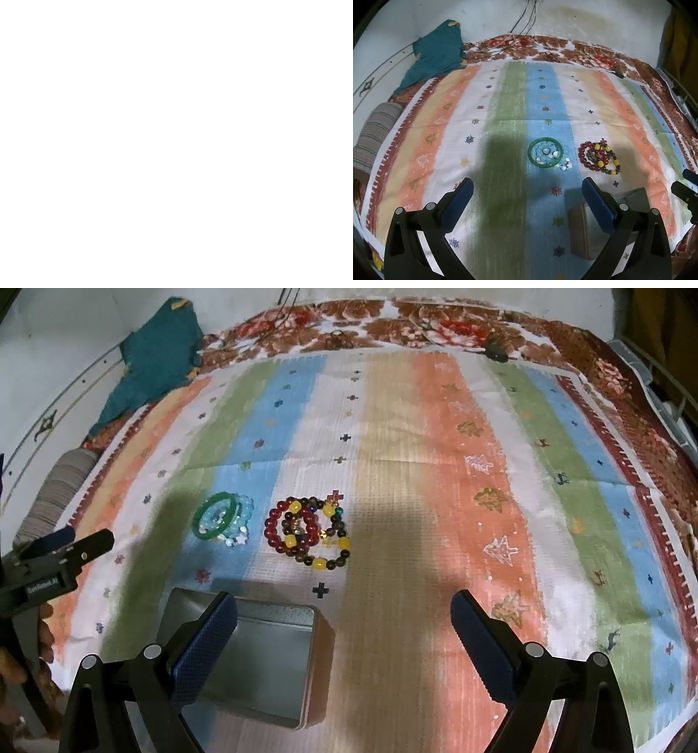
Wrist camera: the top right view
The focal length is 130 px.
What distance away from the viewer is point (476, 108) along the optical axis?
0.35m

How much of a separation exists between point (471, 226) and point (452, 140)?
203 millimetres

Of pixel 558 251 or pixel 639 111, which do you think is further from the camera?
pixel 639 111

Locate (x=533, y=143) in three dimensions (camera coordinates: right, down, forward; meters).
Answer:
(0.013, 0.003, 0.293)

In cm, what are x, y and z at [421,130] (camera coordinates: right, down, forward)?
(-32.1, -3.4, 30.7)

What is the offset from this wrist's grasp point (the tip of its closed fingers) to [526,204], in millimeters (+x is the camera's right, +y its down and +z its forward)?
(-2, 74, 83)

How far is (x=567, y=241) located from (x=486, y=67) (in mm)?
676

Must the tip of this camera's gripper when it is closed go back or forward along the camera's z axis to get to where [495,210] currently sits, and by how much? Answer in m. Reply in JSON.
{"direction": "forward", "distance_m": 0.074}

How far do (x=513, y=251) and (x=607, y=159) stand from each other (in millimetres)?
275

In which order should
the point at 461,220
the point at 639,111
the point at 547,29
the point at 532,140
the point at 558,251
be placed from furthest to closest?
the point at 547,29
the point at 639,111
the point at 532,140
the point at 461,220
the point at 558,251

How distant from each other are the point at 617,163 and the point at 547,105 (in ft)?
0.82

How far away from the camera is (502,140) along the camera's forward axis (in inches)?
11.58

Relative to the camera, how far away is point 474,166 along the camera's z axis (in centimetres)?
25.4

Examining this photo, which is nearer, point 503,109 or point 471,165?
point 471,165

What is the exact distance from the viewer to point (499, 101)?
375mm

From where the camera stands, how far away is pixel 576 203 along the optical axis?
217 mm

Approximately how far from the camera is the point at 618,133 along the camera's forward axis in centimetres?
31.7

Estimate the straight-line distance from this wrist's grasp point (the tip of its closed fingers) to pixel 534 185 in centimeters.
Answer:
11.6

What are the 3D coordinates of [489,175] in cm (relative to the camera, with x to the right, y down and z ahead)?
(-7.4, 6.5, 24.4)

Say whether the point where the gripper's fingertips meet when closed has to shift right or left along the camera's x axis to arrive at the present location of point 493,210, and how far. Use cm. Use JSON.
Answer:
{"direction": "left", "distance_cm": 5.9}

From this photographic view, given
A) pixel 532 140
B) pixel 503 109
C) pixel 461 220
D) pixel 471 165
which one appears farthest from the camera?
pixel 503 109

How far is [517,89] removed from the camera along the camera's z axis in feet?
1.36

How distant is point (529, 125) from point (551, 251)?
27.7cm

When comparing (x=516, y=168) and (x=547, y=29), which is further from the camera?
(x=547, y=29)

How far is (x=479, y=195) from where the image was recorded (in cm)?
21.8

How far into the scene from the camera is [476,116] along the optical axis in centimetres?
33.4

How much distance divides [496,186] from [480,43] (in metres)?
0.90
